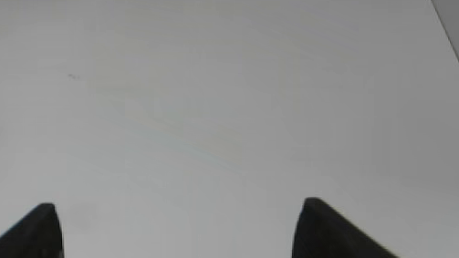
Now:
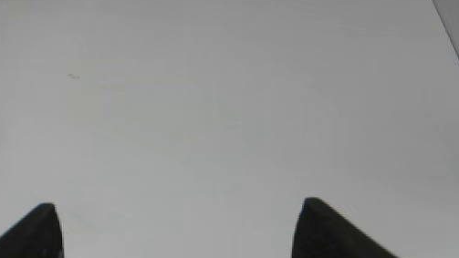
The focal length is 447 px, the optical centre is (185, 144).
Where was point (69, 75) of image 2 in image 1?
[70, 75]
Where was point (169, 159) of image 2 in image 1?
[169, 159]
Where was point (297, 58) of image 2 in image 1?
[297, 59]
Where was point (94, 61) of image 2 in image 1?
[94, 61]
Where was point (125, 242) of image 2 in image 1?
[125, 242]
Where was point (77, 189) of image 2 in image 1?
[77, 188]
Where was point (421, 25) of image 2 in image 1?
[420, 26]
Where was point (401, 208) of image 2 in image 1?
[400, 208]
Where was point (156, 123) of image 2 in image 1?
[156, 123]
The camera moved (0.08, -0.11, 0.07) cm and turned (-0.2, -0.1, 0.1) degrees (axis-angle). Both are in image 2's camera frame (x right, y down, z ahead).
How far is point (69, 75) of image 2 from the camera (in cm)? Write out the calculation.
Same point in image 1: (70, 75)
Lens distortion: small
With the camera's turn undone = (70, 75) rotated by (0.2, 0.1, -0.1) degrees = (71, 74)
Parallax in x = 71 - 69 = 2 px, too small to triangulate
Estimated depth: about 44.7 cm
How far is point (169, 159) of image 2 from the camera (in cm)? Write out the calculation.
Same point in image 1: (169, 159)
Lens distortion: small
With the camera's turn undone = (169, 159) rotated by (0.2, 0.1, -0.1) degrees = (170, 157)
Parallax in y = 157 - 159 = -2 px, too small to triangulate
Estimated depth: about 39.0 cm
